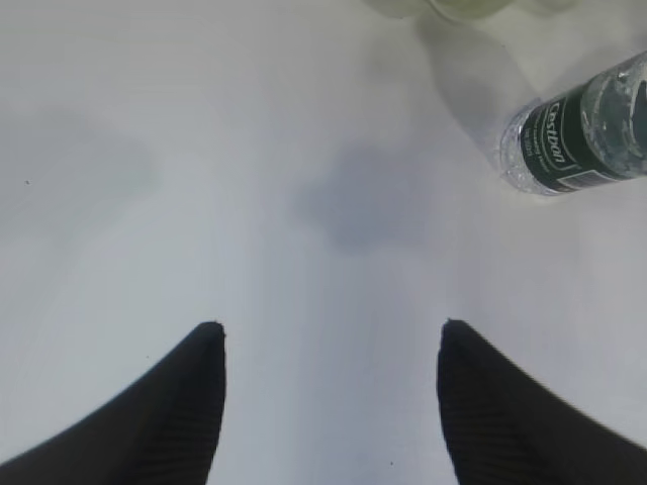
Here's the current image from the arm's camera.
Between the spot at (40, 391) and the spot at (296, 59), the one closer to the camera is the spot at (40, 391).
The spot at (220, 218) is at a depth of 11.2 inches.
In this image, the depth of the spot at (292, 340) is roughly 11.3 inches.
